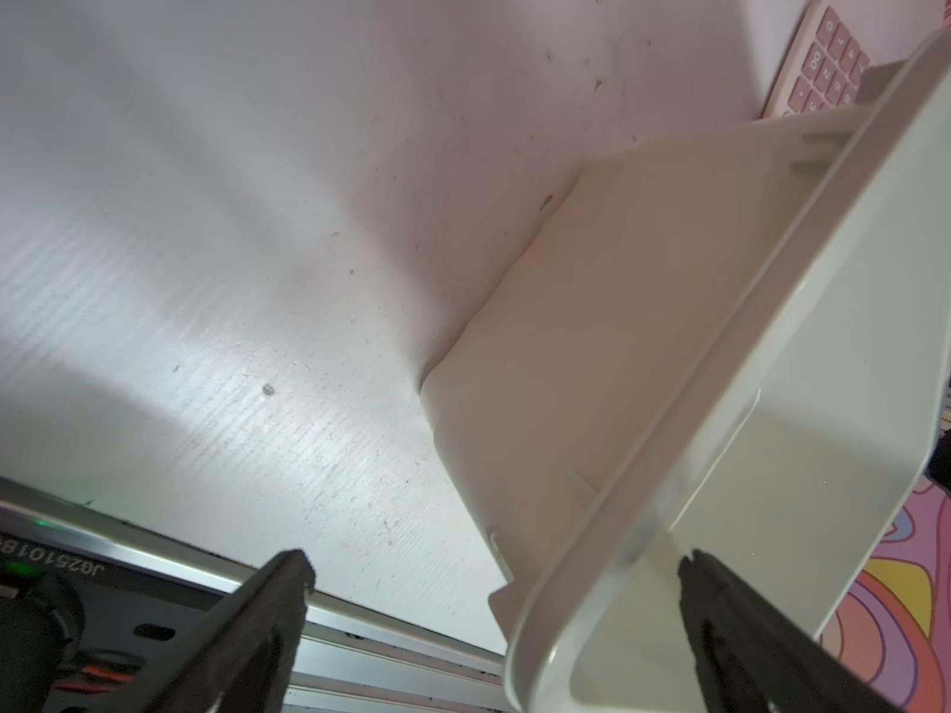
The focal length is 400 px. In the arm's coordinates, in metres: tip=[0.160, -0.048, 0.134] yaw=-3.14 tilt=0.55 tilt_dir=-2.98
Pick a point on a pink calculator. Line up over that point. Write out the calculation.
Pink calculator: pixel (827, 60)
Where the gripper would land: (357, 374)
Error right in the picture ≈ 0.355 m
Error up in the picture ≈ 0.156 m
Picture right, in the arm's axes = (cos(yaw), sin(yaw)) = (cos(-3.14), sin(-3.14)) = (-1.000, -0.002)
Picture up, in the arm's axes = (-sin(yaw), cos(yaw)) = (0.002, -1.000)
Move = error right × picture right + error up × picture up = 0.355 × (-1.000, -0.002) + 0.156 × (0.002, -1.000) = (-0.355, -0.157) m
Goal = tip + move = (0.160, -0.048) + (-0.355, -0.157) = (-0.195, -0.205) m
Distance to move = √((-0.355)² + (-0.157)²) = 0.388 m
Already lined up (within 0.02 m)? 0.388 ≥ 0.02, so no
